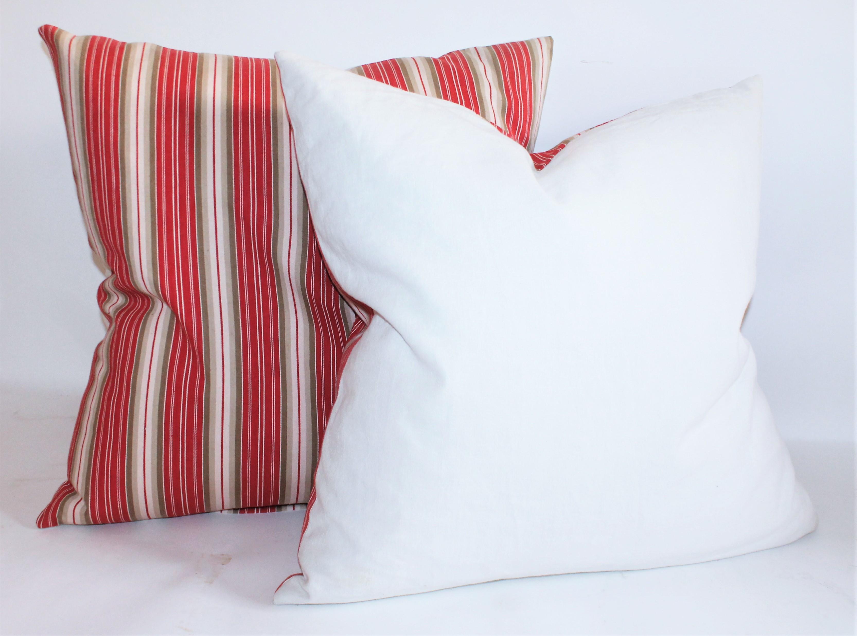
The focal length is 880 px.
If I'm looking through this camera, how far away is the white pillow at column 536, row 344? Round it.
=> 75 centimeters.
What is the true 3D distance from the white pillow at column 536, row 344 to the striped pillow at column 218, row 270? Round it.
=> 38 centimeters.
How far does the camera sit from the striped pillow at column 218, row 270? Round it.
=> 95 centimeters.
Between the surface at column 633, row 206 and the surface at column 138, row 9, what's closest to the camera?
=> The surface at column 633, row 206.
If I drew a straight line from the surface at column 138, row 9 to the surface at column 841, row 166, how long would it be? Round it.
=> 101 centimeters.
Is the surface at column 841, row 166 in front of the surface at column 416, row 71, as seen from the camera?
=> No.
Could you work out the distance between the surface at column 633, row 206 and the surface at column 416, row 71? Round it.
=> 34 centimeters.
